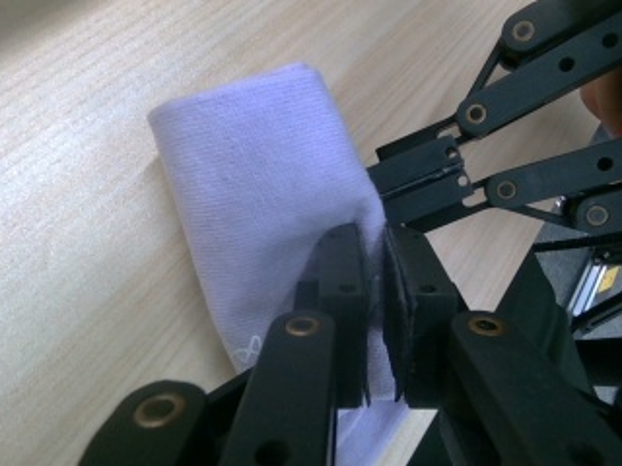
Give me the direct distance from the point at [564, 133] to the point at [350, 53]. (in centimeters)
12.2
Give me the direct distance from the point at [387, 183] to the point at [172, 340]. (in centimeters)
7.3
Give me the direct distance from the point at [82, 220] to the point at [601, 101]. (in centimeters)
15.6
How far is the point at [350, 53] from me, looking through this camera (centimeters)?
15.0
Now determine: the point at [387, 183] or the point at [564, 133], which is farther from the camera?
point at [564, 133]
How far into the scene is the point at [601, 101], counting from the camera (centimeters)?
12.9
